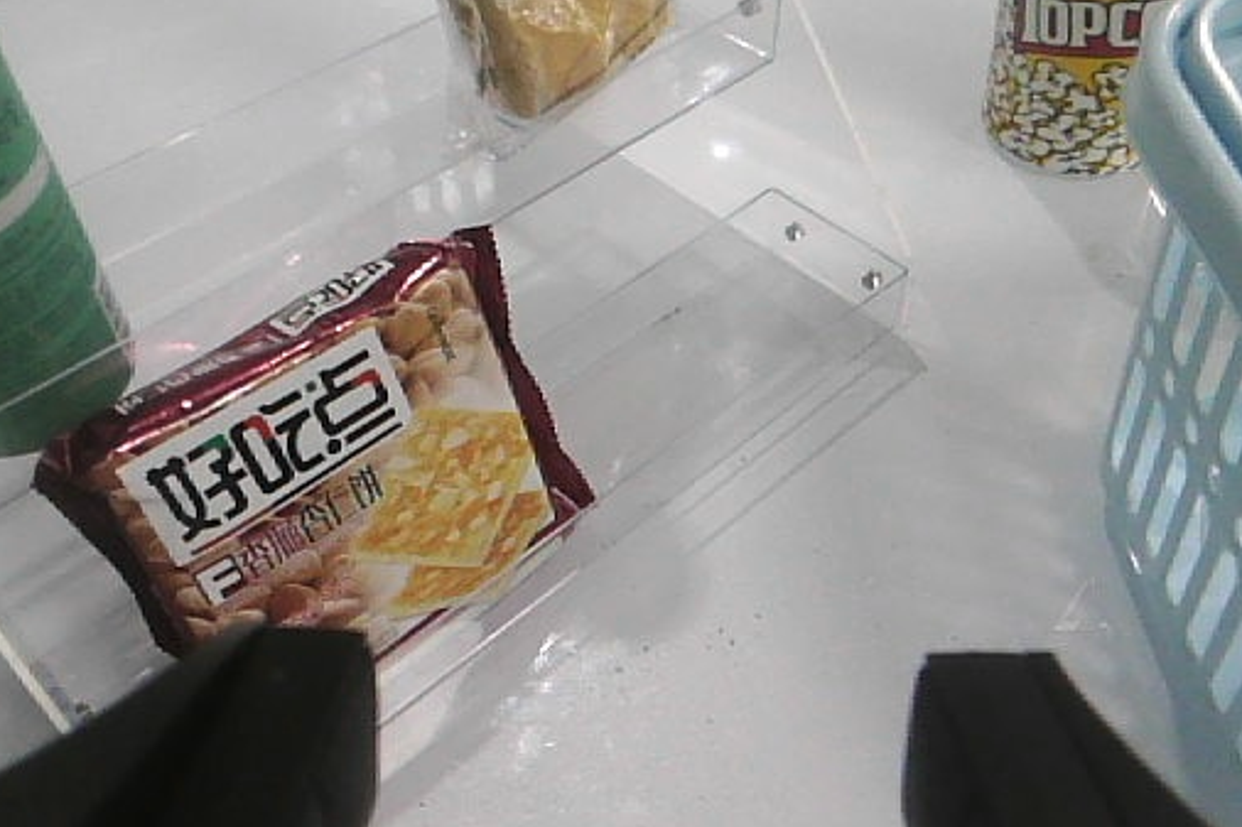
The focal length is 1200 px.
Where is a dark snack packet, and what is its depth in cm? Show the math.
Position in the image: (352, 467)
Edges: (133, 591), (529, 373)
Apparent size = sqrt((529 - 133)^2 + (591 - 373)^2) = 452 px
Real size ≈ 13.8 cm
Depth = focal length * real size / apparent size = 1200 * 13.8 / 452 = 36.6 cm
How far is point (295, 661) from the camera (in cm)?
10.6
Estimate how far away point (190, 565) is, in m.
0.337
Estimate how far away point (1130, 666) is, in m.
0.415
